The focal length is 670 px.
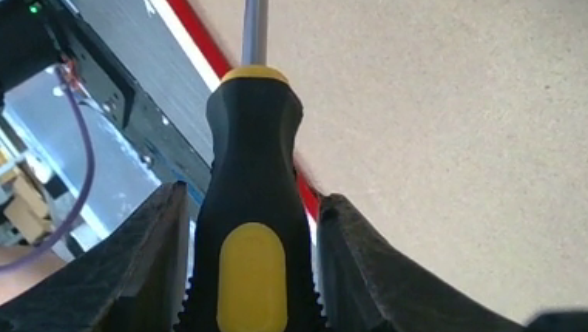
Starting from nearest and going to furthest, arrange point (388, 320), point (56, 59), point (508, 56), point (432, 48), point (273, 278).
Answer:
point (388, 320), point (273, 278), point (508, 56), point (432, 48), point (56, 59)

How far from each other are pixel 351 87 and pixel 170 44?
16.7cm

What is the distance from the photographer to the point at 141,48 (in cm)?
42.3

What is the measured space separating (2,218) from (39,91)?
10.827ft

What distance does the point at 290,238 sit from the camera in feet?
0.388

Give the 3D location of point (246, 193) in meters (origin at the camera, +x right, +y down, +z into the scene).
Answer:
(-0.009, 0.005, 0.122)

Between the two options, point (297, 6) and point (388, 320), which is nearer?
point (388, 320)

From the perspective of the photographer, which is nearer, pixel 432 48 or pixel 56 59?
pixel 432 48

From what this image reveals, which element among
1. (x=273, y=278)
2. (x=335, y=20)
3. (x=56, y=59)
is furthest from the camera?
(x=56, y=59)

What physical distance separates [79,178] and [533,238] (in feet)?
2.266

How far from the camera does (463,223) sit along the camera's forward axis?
0.253 metres

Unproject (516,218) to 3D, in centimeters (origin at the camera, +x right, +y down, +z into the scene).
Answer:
(7.4, 1.7, 22.8)

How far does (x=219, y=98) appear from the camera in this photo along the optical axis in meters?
0.136

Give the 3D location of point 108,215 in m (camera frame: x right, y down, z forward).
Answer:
(-0.229, 0.060, 0.820)

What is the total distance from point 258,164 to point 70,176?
0.787 m

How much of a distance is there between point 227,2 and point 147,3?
0.110 m

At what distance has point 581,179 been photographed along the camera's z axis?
0.195 metres

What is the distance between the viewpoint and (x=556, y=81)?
180 mm

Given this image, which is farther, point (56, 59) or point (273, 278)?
point (56, 59)

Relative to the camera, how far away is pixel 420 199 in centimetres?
26.5

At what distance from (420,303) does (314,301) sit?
0.033 meters

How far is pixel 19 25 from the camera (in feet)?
1.562

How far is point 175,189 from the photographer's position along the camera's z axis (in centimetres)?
14.1
